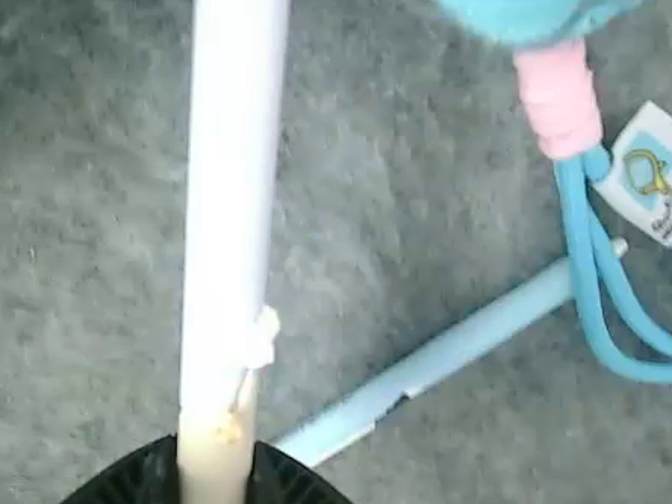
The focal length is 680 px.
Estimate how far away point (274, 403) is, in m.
0.210
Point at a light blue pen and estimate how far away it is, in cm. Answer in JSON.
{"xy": [351, 418], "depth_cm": 21.1}
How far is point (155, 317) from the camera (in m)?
0.200
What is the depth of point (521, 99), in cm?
18.3
